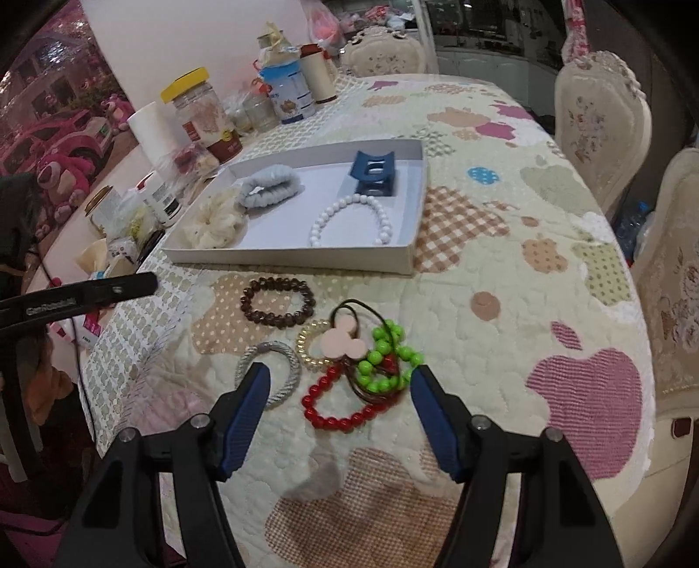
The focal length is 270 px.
<question>Measure the straight-line distance from point (249, 165) to point (424, 482). Give it in mm. Roughly is fine. Format: JSON</question>
<answer>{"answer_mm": 486}</answer>
<question>What's the spatial distance between point (433, 349) and point (467, 116), in mm? Roughly is fine. Format: JSON</question>
<answer>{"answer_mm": 479}</answer>
<question>Estimate, in the real 3D scene, the distance from point (492, 132) to point (423, 108). Give it in mm. Roughly is fine. Format: JSON</question>
<answer>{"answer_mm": 185}</answer>
<question>Depth reading at point (282, 478), in mm? Roughly is fine. Format: JSON</question>
<answer>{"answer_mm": 154}</answer>
<question>Give me the range from the camera to point (433, 349). Give it in mm. Roughly is fine. Format: JSON</question>
<answer>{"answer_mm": 181}</answer>
